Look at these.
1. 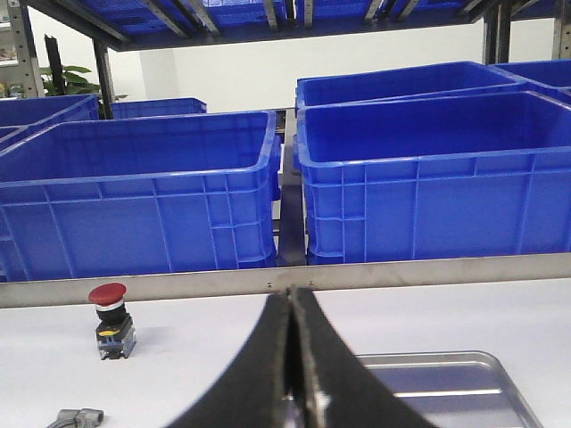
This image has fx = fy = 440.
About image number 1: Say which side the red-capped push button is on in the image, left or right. left
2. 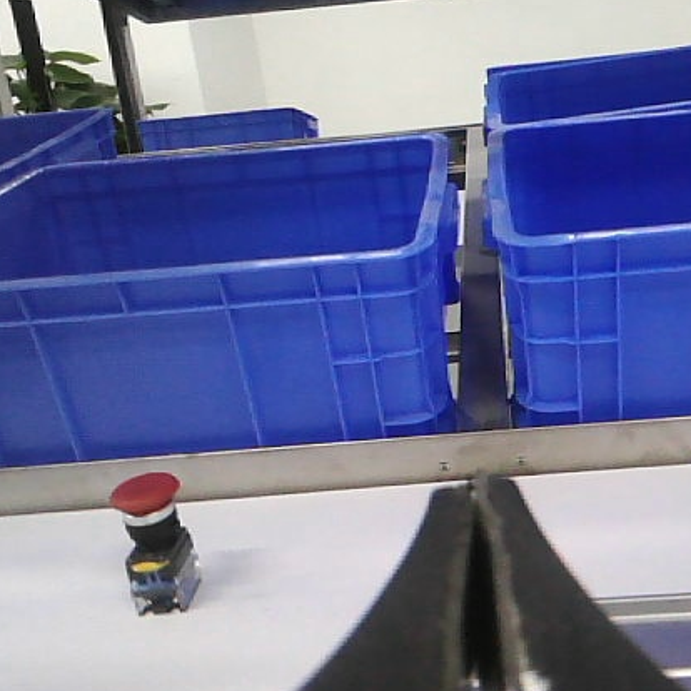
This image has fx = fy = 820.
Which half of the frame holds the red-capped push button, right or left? left
